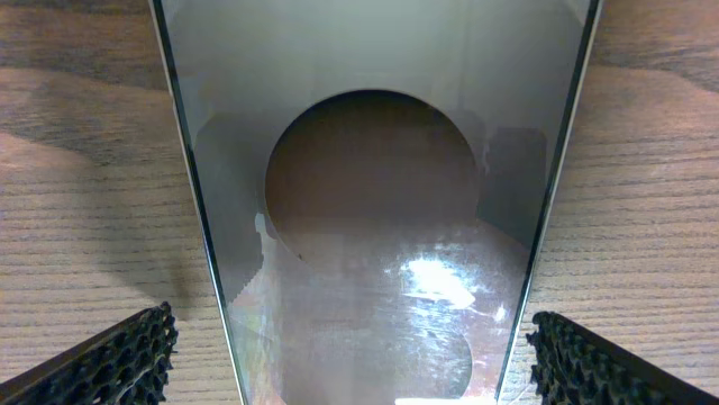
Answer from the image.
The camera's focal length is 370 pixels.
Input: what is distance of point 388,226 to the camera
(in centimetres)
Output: Approximately 8.8 cm.
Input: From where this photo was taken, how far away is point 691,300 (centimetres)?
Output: Approximately 10.4 cm.
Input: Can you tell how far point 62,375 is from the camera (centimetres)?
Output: Approximately 6.4 cm.
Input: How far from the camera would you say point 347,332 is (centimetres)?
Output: Approximately 10.2 cm.
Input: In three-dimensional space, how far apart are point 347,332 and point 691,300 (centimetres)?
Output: Approximately 9.9 cm.
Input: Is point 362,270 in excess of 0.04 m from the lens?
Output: Yes.
